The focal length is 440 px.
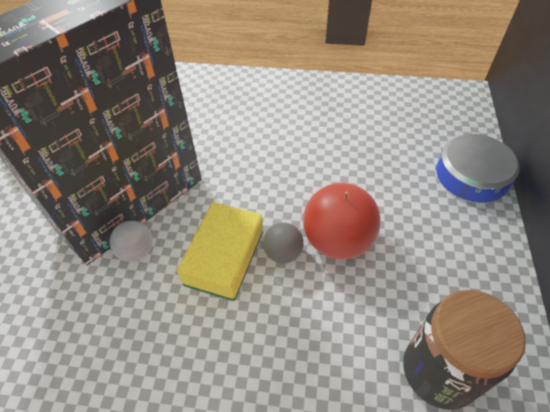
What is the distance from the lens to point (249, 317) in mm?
432

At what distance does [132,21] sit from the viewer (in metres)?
0.348

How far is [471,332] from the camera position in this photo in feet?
1.032

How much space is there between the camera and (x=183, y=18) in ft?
6.763

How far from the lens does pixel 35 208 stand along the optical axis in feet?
1.695

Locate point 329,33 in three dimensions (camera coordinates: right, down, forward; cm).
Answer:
(22.9, -73.3, 187.2)

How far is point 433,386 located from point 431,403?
0.035m

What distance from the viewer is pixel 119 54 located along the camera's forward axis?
1.169 feet

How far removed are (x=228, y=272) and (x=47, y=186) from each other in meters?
0.177

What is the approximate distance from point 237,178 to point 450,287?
268mm

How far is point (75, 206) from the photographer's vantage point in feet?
1.347

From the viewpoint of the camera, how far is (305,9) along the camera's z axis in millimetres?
2088

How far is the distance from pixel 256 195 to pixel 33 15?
28.3 centimetres

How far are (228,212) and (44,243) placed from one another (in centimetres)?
21.1

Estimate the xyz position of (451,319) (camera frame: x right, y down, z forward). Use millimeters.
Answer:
(127, 82, 321)

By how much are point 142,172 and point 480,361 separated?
34.5 centimetres

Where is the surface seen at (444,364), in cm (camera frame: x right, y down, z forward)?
(12.2, 11.5, 31.9)

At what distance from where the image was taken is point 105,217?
1.469 feet
